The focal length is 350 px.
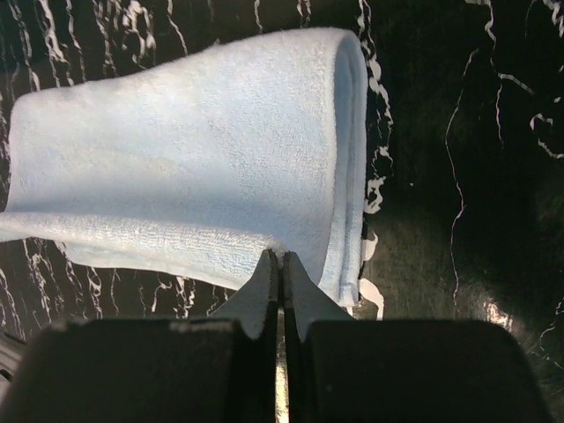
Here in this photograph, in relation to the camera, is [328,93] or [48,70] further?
[48,70]

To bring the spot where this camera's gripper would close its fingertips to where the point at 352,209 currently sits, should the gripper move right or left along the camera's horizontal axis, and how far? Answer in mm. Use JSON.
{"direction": "right", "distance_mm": 41}

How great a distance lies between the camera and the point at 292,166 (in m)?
0.21

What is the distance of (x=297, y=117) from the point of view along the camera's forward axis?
0.20 meters

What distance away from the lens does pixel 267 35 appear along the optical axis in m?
0.20

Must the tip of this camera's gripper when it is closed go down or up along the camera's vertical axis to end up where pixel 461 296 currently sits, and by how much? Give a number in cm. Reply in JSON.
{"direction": "down", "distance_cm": 2.5}

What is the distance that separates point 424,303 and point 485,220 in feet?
0.19

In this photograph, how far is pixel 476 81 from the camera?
0.542ft

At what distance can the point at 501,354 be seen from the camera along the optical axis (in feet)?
0.11

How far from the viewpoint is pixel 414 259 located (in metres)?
0.20

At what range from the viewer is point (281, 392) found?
101mm

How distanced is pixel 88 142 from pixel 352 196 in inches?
9.08

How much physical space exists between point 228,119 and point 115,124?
0.367ft

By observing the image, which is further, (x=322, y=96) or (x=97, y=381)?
(x=322, y=96)

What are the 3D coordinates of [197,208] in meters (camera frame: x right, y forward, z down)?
(-0.063, 0.247, -0.005)

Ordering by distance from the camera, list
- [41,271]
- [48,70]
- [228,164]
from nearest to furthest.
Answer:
1. [228,164]
2. [48,70]
3. [41,271]

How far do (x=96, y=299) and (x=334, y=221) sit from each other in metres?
0.33

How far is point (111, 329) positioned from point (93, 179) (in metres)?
0.30

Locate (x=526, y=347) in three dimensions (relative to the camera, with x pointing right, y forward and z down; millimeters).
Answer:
(125, 177, 69)

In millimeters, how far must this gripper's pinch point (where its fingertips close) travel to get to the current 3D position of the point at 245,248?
21

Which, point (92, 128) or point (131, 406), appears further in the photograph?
point (92, 128)

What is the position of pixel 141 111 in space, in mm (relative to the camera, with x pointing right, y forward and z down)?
(-109, 260, -79)

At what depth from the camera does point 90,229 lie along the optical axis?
8.63 inches

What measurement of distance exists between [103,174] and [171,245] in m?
0.15

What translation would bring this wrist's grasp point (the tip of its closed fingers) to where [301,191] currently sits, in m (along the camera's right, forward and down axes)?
(0.012, 0.060, -0.034)

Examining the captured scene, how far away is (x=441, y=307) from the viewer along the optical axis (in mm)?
196

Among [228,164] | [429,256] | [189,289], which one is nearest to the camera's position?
[429,256]
